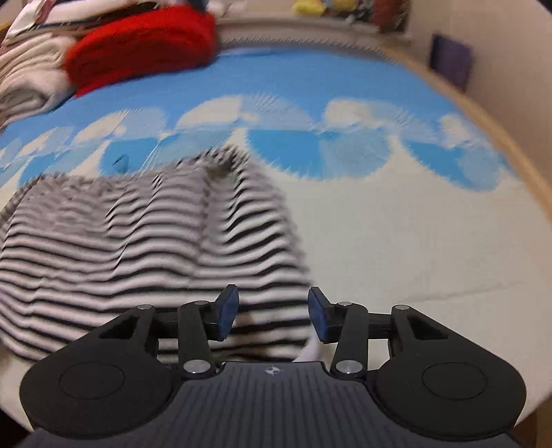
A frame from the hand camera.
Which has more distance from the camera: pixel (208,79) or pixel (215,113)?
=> It would be pixel (208,79).
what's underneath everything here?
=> A patterned fabric cover in blue, white and beige, looking like a bedspread.
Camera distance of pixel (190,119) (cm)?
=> Around 48.4 centimetres.
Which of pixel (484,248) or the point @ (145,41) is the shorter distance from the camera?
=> It looks like pixel (484,248) is nearer.
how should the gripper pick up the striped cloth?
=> Pinch a raised fold or a loose edge and lift slowly so the fabric doesn't slip or snag.
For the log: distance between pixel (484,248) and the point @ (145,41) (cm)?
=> Roughly 101.4 centimetres in a straight line.
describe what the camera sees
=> A black gripper points at a rumpled black-and-white striped cloth on a blue, white and beige fabric surface, with a red fabric item and a pale bundle behind it.
